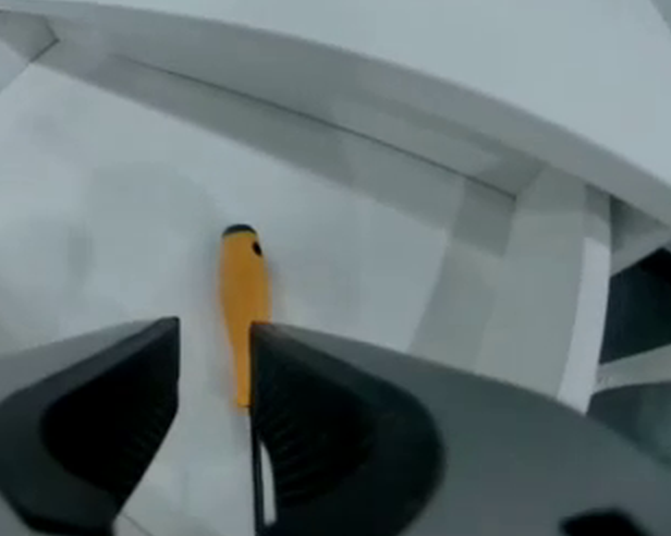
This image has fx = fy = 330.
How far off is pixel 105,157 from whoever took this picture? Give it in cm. 21.4 cm.
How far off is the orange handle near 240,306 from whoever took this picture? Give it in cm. 17.8 cm.
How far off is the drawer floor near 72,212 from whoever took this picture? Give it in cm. 19.7 cm.
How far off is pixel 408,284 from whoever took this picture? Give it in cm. 21.4 cm.
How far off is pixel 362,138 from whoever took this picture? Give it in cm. 24.0 cm.
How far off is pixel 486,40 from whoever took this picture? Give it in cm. 11.1 cm.
